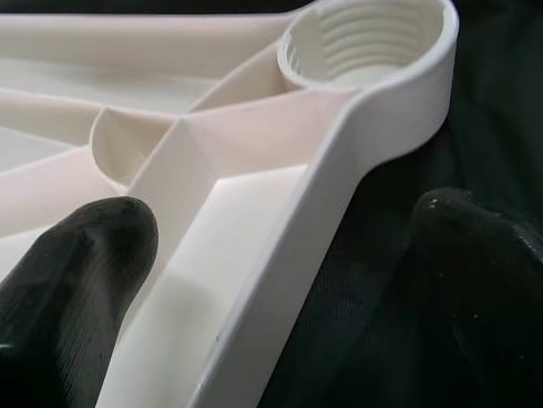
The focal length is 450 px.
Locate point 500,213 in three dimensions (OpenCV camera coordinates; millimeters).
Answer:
(37, 1, 76)

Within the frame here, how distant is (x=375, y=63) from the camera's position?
0.465 ft

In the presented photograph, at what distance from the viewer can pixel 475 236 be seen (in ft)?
0.270

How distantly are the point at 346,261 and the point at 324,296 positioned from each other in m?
0.011

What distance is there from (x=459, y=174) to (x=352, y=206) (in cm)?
3.1

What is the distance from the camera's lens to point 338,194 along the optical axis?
0.125 metres

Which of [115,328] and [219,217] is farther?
[219,217]

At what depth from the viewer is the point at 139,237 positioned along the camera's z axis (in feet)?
0.304

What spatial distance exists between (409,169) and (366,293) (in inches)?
1.52

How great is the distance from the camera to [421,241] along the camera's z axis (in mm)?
108

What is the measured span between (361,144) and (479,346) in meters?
0.063

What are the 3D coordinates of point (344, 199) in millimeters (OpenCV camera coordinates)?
(20, -1, 124)

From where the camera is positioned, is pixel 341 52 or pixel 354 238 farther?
pixel 341 52

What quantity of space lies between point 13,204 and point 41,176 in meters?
0.020

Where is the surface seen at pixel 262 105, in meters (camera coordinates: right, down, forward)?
(-0.003, -0.029, 0.133)

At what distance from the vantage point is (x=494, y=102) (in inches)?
5.22

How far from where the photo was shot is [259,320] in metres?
0.106

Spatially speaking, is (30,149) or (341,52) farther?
(30,149)

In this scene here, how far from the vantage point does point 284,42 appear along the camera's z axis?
141 mm

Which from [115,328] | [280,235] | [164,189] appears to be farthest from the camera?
[164,189]

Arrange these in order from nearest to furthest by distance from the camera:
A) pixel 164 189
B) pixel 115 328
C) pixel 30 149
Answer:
pixel 115 328 < pixel 164 189 < pixel 30 149

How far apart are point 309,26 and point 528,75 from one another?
69 millimetres

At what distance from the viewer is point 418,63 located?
0.409 feet
